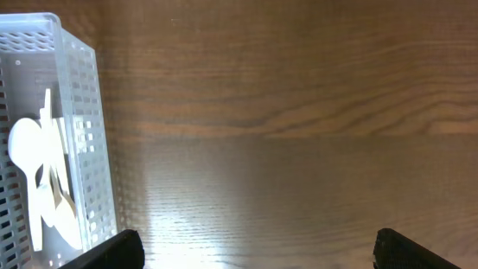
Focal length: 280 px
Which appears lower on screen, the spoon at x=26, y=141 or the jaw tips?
The jaw tips
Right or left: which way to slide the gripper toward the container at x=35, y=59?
left
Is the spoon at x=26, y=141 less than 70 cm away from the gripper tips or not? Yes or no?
Yes
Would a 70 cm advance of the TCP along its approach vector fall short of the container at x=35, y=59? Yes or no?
No
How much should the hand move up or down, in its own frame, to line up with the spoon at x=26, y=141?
5.9 cm down
